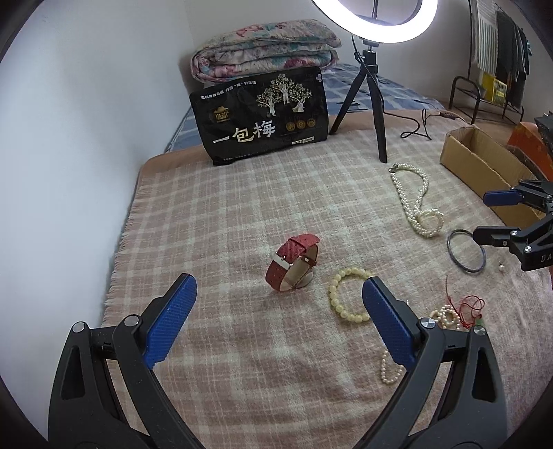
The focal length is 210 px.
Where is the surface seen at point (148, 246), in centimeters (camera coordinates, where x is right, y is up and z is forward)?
(-18.8, -4.2, 26.7)

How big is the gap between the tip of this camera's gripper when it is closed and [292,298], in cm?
8.5

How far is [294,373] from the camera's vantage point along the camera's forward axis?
150 millimetres

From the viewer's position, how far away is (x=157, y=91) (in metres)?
0.51

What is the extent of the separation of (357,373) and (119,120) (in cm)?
56.0

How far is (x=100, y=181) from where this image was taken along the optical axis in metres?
0.27

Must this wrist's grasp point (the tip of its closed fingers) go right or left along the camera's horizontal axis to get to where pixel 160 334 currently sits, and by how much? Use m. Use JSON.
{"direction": "left", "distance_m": 0.046}

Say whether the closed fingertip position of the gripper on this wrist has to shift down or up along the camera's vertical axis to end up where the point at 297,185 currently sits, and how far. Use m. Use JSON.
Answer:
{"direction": "up", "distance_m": 0.082}

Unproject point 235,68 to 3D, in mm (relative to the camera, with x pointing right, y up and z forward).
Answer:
(-191, 688, 790)

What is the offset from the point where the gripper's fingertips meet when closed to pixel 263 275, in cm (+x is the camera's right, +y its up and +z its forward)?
(-1.5, -2.7, 9.2)

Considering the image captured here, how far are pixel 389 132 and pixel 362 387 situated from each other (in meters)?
0.46

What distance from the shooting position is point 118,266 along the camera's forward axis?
245mm

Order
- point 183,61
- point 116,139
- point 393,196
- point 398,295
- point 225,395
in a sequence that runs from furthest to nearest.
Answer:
point 183,61
point 116,139
point 393,196
point 398,295
point 225,395

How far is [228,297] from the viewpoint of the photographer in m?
0.21

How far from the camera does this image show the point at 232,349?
0.17 m

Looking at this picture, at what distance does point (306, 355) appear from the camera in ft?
0.53

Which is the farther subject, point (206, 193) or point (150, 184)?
point (150, 184)

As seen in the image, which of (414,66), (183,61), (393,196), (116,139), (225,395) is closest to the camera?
(225,395)

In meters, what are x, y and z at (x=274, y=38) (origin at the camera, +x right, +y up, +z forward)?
(-0.013, 0.804, 0.700)

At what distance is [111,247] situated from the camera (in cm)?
27.1

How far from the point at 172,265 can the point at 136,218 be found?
0.15 meters

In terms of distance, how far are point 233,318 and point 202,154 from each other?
13.36 inches

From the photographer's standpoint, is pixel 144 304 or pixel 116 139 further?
pixel 116 139

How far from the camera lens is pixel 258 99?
32.3cm

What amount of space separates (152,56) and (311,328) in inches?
32.22

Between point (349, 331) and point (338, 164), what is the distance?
0.851ft

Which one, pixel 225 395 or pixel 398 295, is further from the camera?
pixel 398 295
